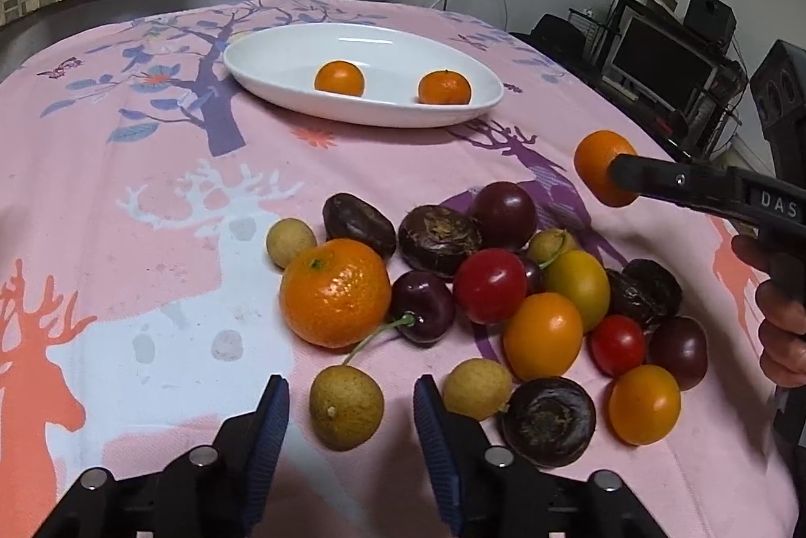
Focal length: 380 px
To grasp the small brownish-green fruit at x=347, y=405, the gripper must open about 2.4 cm.
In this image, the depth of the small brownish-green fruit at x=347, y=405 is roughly 11.2 cm.
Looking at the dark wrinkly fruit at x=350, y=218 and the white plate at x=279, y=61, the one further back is the white plate.
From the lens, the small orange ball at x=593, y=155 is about 15.7 cm away.
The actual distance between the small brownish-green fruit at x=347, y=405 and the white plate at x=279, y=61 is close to 33.6 cm.
